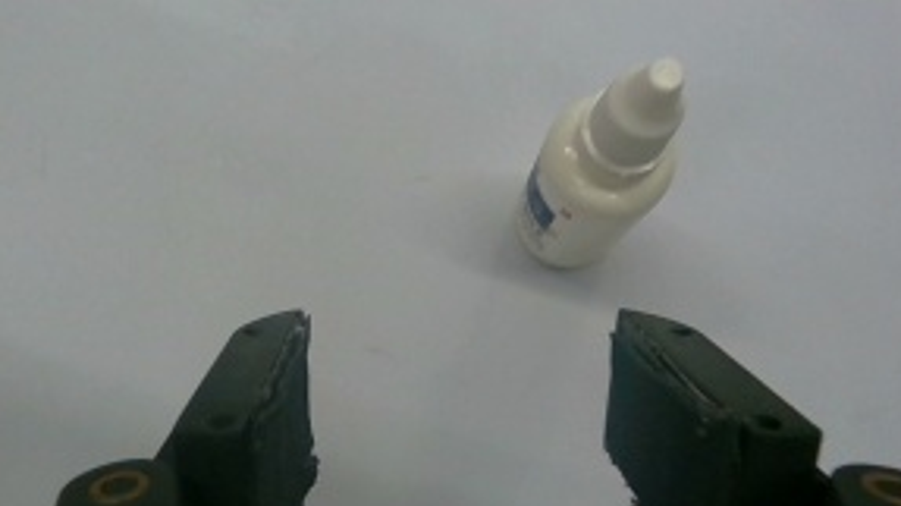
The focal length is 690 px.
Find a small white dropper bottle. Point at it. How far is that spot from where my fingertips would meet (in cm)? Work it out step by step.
Where the fingertips would meet: pixel (454, 363), depth ≈ 11.2 cm
Small white dropper bottle: pixel (598, 177), depth ≈ 15.1 cm
Forward = object depth − fingertip depth = 15.1 − 11.2 = 3.9 cm
Right of the fingertips ≈ 3.5 cm
Down from the fingertips ≈ -3.9 cm
Total distance = √(forward² + right² + down²) = √(3.9² + 3.5² + (-3.9)²) = 6.5 cm
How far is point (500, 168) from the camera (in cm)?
21.1
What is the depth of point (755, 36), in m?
0.216
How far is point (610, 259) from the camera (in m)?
0.206
